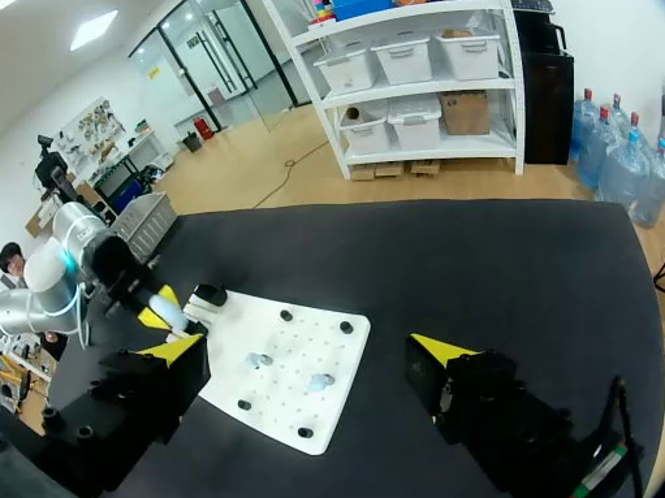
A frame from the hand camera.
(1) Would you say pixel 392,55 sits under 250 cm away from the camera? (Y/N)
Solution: Y
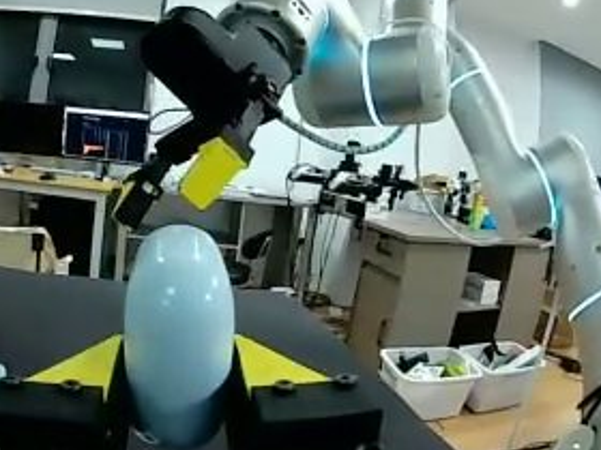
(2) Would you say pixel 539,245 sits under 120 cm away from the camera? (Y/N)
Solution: N
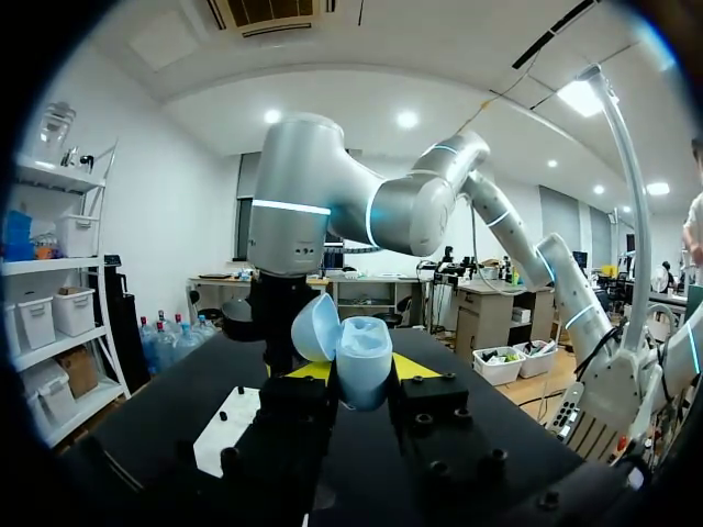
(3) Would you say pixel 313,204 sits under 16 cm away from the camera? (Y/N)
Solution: N
